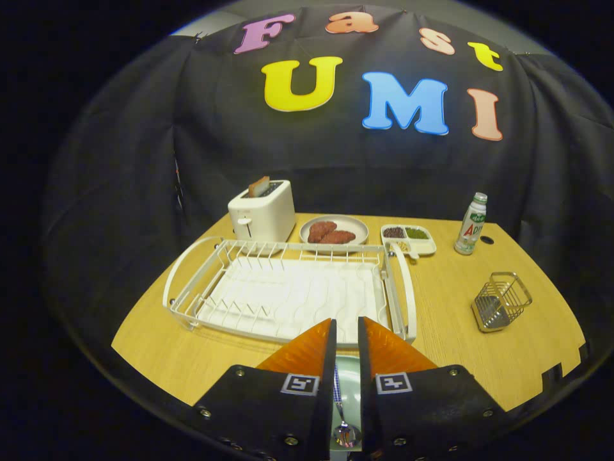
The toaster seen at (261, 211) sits 18.5 inches from the camera.
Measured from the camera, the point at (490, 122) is 20.6 inches away.
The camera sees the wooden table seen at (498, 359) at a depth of 6.3 inches.
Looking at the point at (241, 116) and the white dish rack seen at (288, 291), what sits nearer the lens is the white dish rack seen at (288, 291).
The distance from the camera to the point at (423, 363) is 2.7 inches.
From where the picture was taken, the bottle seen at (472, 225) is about 16.0 inches away.
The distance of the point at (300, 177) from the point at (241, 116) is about 15.6 inches.
